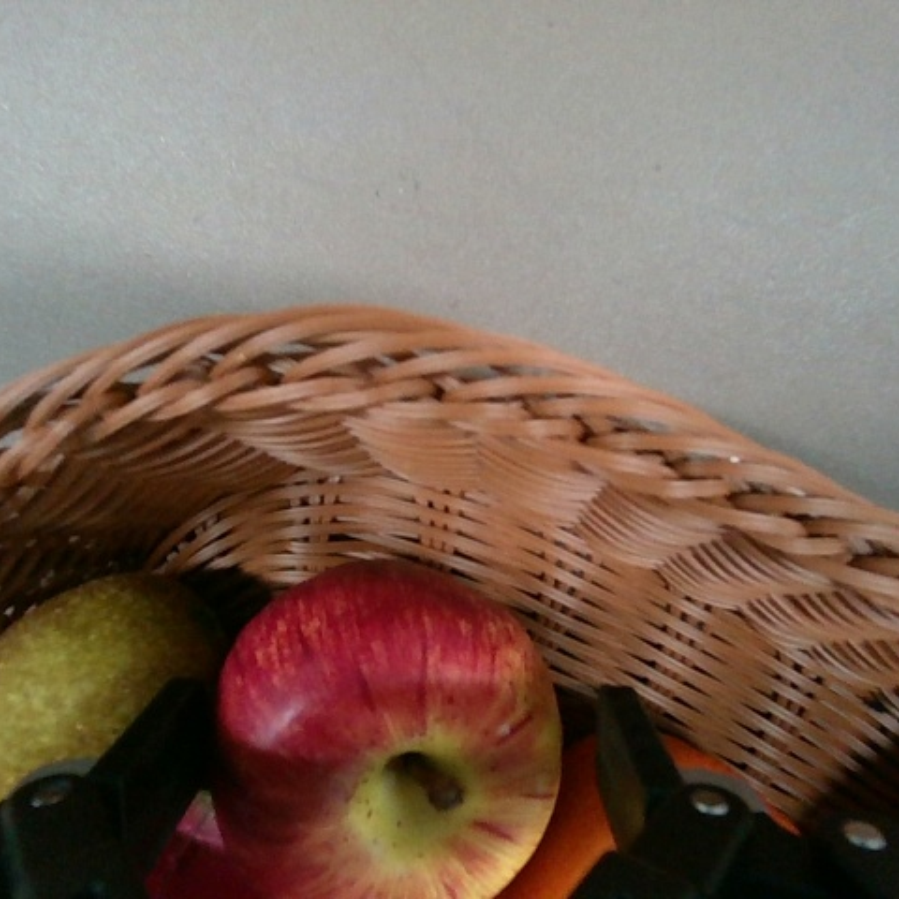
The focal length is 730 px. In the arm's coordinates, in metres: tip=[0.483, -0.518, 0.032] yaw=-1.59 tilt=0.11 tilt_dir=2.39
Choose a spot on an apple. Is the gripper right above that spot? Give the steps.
Apple: pixel (386, 729)
Going straight down, the gripper lands at: (402, 731)
Error right in the image ~ 0.003 m
Error up in the image ~ 0.021 m
Image right, in the arm's axes = (cos(yaw), sin(yaw)) = (cos(-1.59), sin(-1.59)) = (-0.019, -1.000)
Image up, in the arm's axes = (-sin(yaw), cos(yaw)) = (1.000, -0.019)
Move = error right * image right + error up * image up = 0.003 * (-0.019, -1.000) + 0.021 * (1.000, -0.019) = (0.021, -0.003) m
Target = tip + move = (0.483, -0.518) + (0.021, -0.003) = (0.504, -0.521) m
Length of the move = sqrt(0.021**2 + (-0.003)**2) = 0.021 m
Lined up (within 0.02 m)? 0.021 >= 0.02, so no
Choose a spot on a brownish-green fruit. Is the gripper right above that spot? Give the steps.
Brownish-green fruit: pixel (47, 686)
Going straight down, the gripper lands at: (402, 731)
Error right in the image ~ -0.063 m
Error up in the image ~ 0.025 m
Image right, in the arm's axes = (cos(yaw), sin(yaw)) = (cos(-1.59), sin(-1.59)) = (-0.019, -1.000)
Image up, in the arm's axes = (-sin(yaw), cos(yaw)) = (1.000, -0.019)
Move = error right * image right + error up * image up = -0.063 * (-0.019, -1.000) + 0.025 * (1.000, -0.019) = (0.026, 0.063) m
Target = tip + move = (0.483, -0.518) + (0.026, 0.063) = (0.509, -0.455) m
Length of the move = sqrt(0.026**2 + 0.063**2) = 0.068 m
Lined up (within 0.02 m)? 0.068 >= 0.02, so no
